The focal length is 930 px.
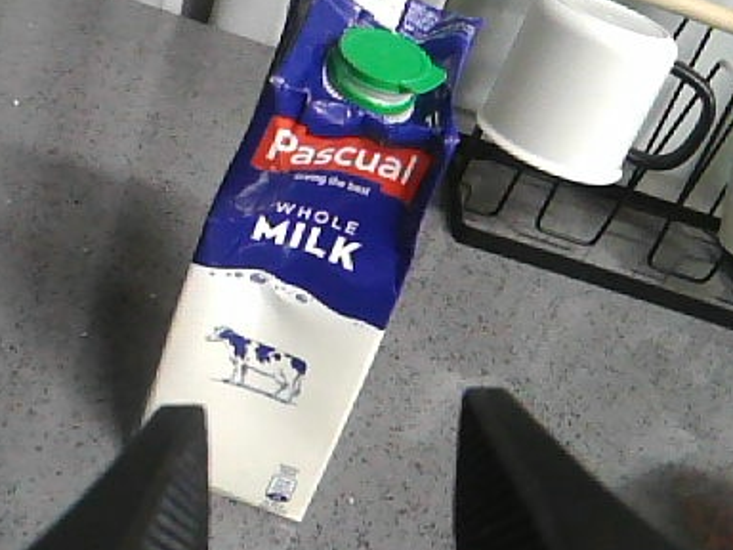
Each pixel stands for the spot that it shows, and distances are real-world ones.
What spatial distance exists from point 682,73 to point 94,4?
422mm

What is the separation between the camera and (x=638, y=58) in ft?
1.675

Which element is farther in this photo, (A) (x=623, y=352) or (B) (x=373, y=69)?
(A) (x=623, y=352)

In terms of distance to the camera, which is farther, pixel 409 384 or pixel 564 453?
pixel 409 384

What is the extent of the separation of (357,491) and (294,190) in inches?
6.42

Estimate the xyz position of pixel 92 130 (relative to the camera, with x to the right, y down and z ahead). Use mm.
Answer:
(-164, -86, 557)

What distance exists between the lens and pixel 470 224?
24.14 inches

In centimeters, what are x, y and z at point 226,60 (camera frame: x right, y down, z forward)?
(-10.5, -16.1, 69.1)

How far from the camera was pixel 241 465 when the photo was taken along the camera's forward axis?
1.217 ft

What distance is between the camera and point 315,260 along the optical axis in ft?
1.049

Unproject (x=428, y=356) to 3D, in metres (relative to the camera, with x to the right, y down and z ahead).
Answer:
(0.033, 0.043, 0.502)

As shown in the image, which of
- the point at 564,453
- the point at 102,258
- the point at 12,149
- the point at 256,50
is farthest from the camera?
the point at 256,50

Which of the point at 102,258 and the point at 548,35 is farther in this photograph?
the point at 548,35

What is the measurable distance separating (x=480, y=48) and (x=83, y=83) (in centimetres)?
32.8

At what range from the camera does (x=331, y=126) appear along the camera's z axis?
0.286 metres

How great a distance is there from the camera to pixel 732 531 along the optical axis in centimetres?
47.5

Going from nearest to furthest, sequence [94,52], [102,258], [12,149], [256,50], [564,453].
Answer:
[564,453] → [102,258] → [12,149] → [94,52] → [256,50]

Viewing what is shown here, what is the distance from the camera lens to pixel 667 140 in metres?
0.577

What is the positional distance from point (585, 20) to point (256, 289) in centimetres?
28.3

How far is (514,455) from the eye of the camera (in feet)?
0.313

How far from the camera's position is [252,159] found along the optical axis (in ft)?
0.958

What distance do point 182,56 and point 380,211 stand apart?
412 millimetres

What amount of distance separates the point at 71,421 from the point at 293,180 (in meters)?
0.158
